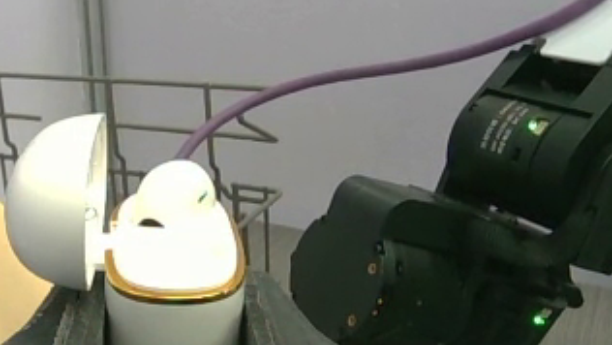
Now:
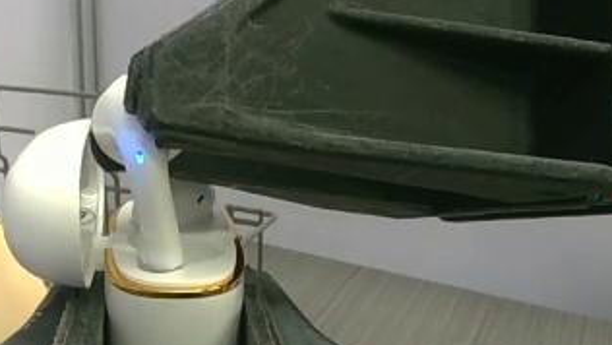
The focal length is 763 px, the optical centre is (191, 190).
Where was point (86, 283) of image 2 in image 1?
on the gripper
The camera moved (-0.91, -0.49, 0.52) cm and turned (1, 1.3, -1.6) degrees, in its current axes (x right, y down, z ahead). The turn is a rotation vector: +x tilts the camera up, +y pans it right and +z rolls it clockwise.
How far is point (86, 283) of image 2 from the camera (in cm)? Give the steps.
Same point in image 1: it moves with the camera, so can't triangulate
Estimated depth ≈ 12.1 cm
